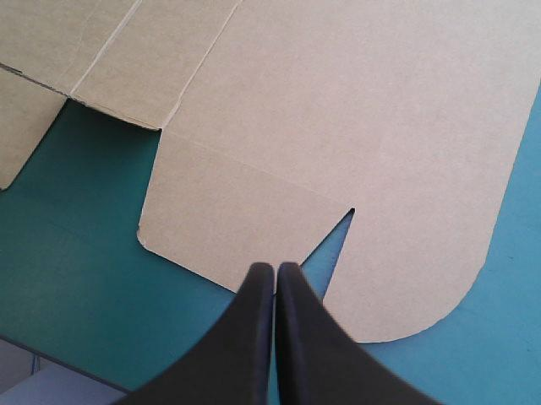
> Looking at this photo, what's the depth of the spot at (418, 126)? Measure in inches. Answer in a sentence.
The camera sees the spot at (418, 126) at a depth of 13.9 inches.
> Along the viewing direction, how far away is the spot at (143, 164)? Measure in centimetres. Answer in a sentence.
The spot at (143, 164) sits 36.0 centimetres from the camera.
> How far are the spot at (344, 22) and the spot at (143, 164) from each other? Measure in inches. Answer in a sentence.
The spot at (143, 164) lies at a distance from the spot at (344, 22) of about 9.0 inches.
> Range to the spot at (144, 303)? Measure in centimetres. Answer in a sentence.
Relative to the camera, the spot at (144, 303) sits at a depth of 31.9 centimetres.
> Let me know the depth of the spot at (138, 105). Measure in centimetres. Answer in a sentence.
In this image, the depth of the spot at (138, 105) is roughly 37.3 centimetres.
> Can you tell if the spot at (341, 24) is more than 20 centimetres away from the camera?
Yes
